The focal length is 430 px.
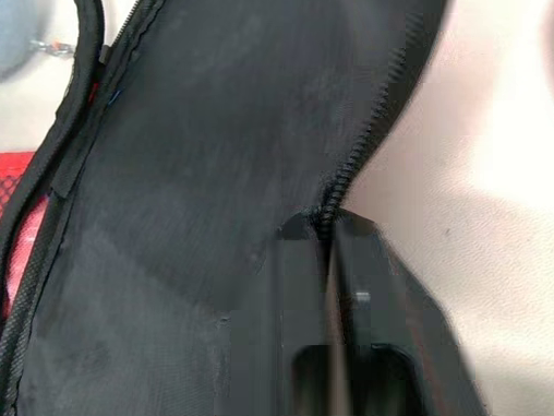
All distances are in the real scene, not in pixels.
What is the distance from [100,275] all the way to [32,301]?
0.038 metres

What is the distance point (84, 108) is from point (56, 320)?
0.290ft

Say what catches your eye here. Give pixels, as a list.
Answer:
- case (239, 121)

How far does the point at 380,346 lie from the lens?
0.204ft

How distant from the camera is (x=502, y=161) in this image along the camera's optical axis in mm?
121

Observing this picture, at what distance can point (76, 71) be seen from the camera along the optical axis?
7.34 inches

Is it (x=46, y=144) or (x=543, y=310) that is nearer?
(x=543, y=310)

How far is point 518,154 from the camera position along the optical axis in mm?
120

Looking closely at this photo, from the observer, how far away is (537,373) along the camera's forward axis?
0.103m

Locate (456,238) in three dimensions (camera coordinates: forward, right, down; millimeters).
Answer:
(118, 49, 8)

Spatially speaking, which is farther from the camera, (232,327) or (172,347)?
(172,347)

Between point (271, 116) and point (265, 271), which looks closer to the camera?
point (265, 271)

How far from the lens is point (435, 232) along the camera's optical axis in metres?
0.120

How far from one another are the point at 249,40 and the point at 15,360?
0.470ft

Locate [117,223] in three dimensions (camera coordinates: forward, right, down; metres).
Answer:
(0.151, -0.056, 0.005)

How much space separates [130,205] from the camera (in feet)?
0.489

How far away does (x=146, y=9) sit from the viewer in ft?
0.627

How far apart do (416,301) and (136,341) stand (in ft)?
0.294
